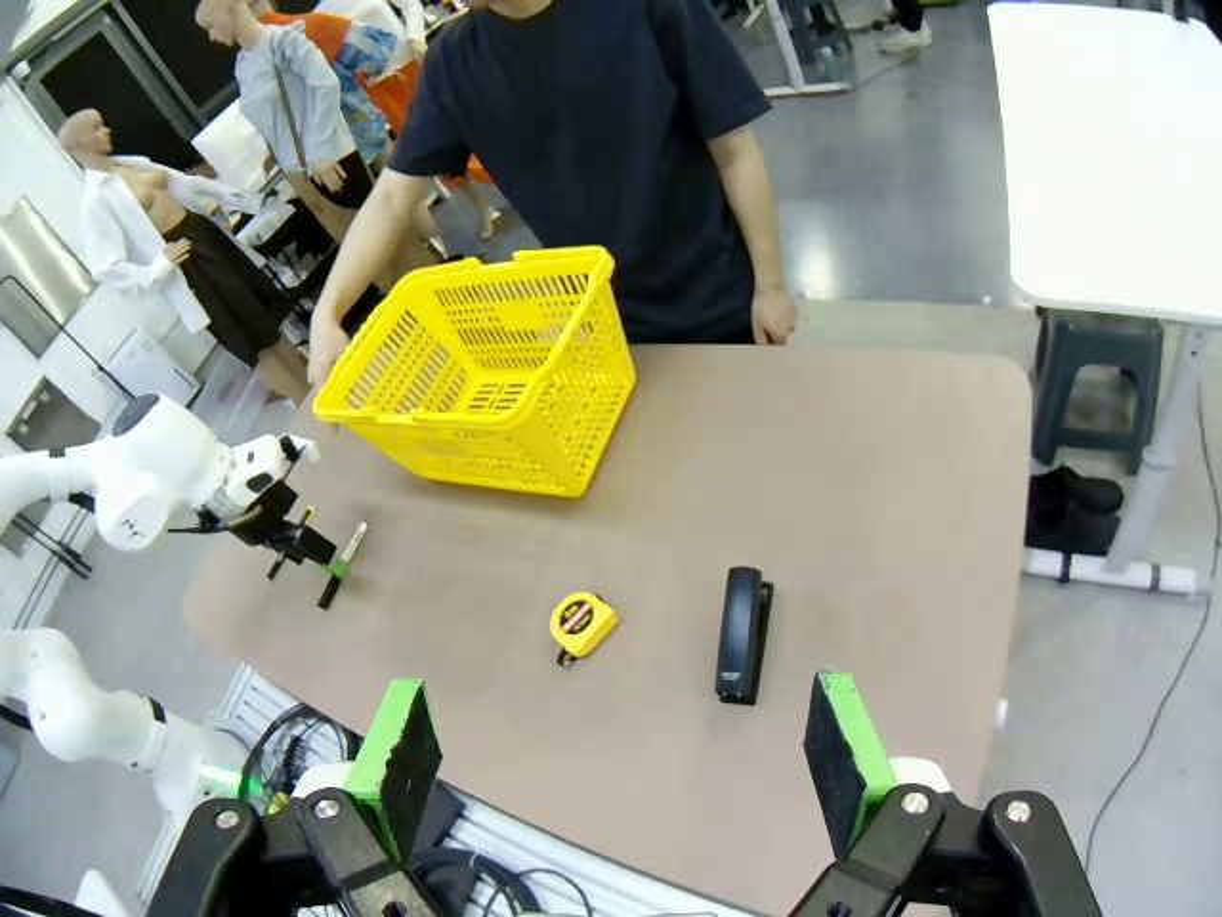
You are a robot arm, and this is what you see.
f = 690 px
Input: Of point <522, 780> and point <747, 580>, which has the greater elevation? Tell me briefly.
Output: It's point <747, 580>.
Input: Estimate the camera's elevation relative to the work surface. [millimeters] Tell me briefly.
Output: It's 585 millimeters up.
